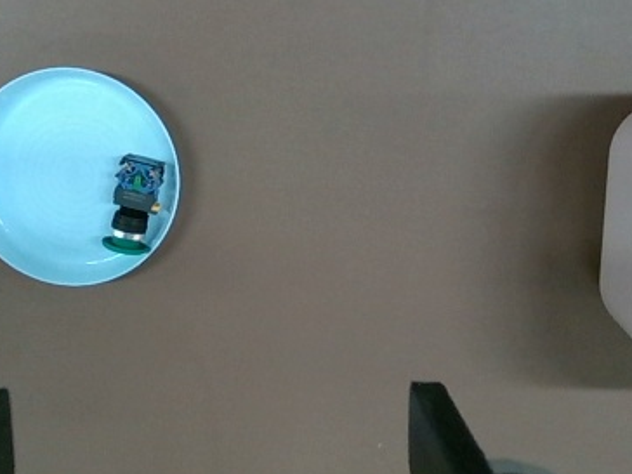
Relative to where the hand is now, is the light blue plate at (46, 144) left or right?
Left, as far as I can tell.
How much up or down, in gripper terms, separates the jaws' aim from the light blue plate? Give it in cm.
2.5cm up in the tool frame.
Along the approach vector, what's the offset from the TCP to the light blue plate? Give it in cm.
That'd be 40.7cm.
